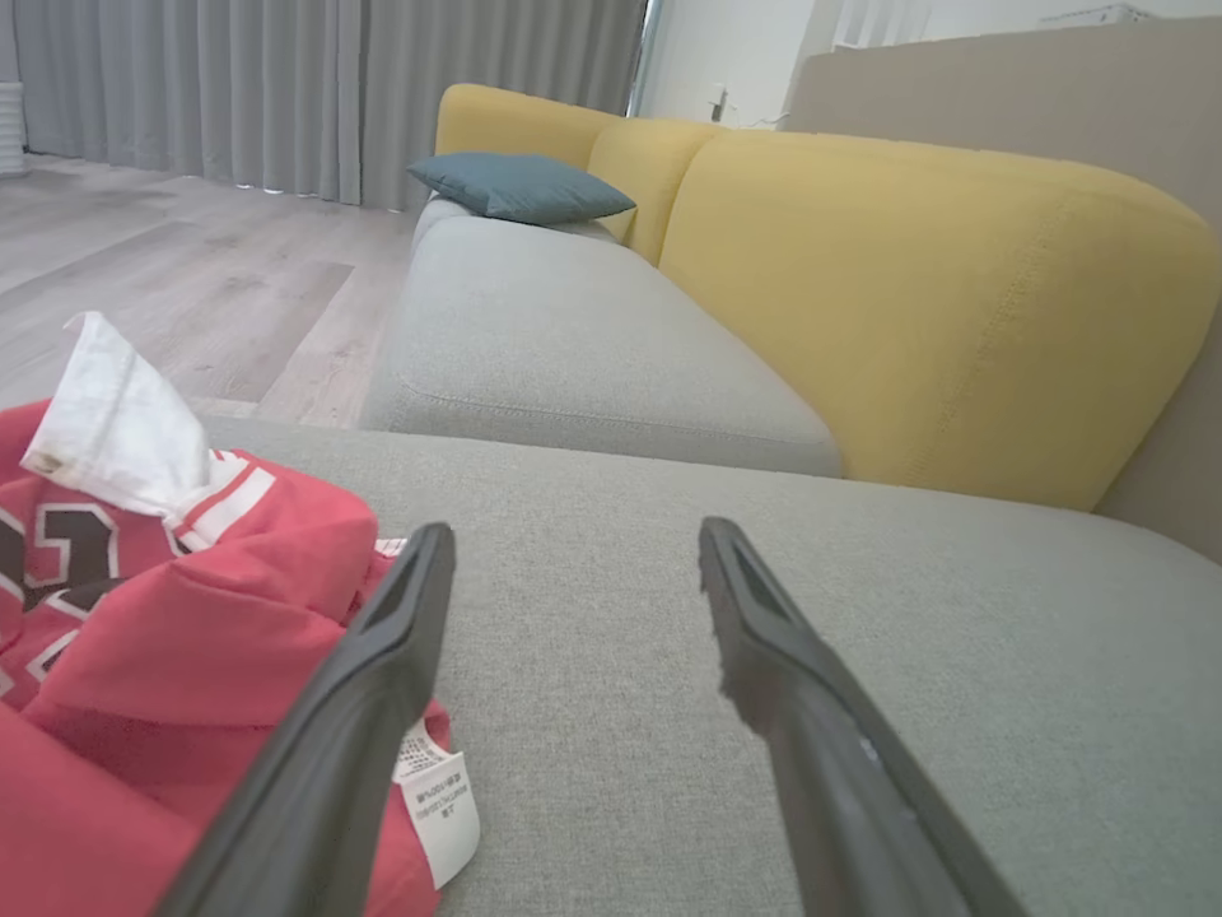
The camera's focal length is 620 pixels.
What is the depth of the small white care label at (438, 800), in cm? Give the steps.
Real size ≈ 2.2 cm
Opposite edges: (409, 812), (470, 788)
Size in the image = sqrt((470 - 409)^2 + (812 - 788)^2) = 66 px
Depth = focal length * real size / size in the image = 620 * 2.2 / 66 = 20.7 cm
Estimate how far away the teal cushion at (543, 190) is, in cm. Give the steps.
Real size ≈ 57.1 cm
Opposite edges: (423, 182), (626, 196)
Size in the image = sqrt((626 - 423)^2 + (196 - 182)^2) = 203 px
Depth = focal length * real size / size in the image = 620 * 57.1 / 203 = 174.4 cm
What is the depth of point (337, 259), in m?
2.30
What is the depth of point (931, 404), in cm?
69.5
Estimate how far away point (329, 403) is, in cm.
129.4
